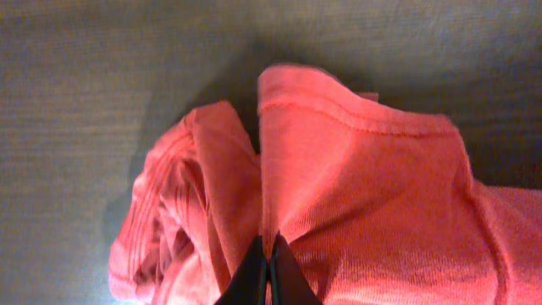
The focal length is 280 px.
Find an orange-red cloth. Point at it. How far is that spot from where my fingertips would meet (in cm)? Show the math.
Where the fingertips would meet: pixel (269, 250), depth ≈ 9.5 cm
Orange-red cloth: pixel (407, 235), depth ≈ 14.4 cm
Ahead = object depth − fingertip depth = 14.4 − 9.5 = 4.9 cm
Right of the fingertips ≈ 7.3 cm
Down from the fingertips ≈ 1.0 cm
Distance = √(ahead² + right² + down²) = √(4.9² + 7.3² + 1.0²) = 8.8 cm
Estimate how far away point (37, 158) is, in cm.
21.3
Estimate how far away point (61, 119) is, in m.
0.201
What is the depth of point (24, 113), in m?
0.204
